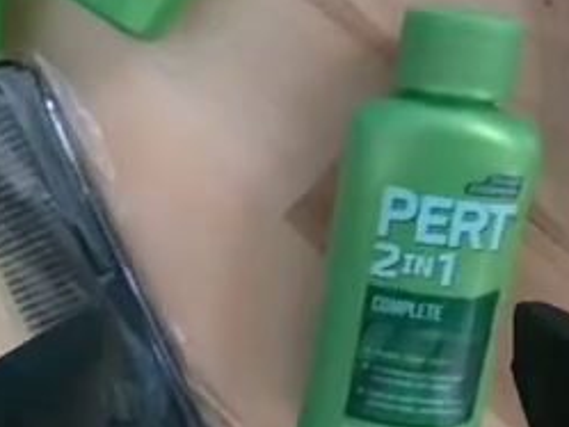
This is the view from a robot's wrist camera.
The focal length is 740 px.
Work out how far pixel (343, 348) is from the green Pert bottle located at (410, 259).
22 millimetres.
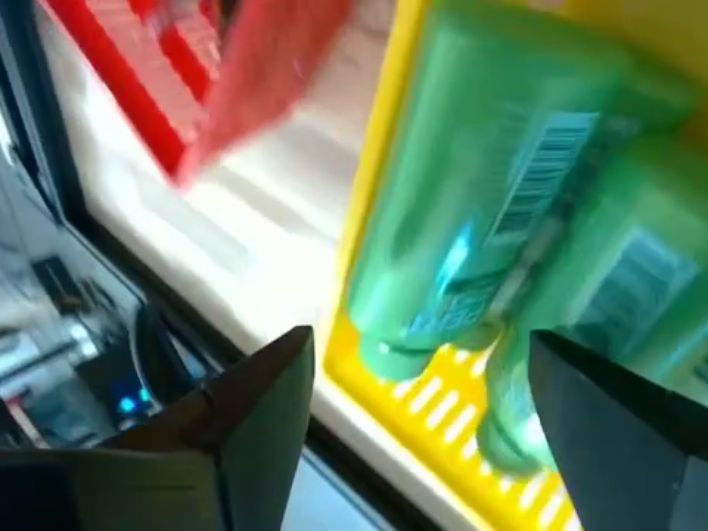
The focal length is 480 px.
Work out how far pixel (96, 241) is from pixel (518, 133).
391 millimetres.
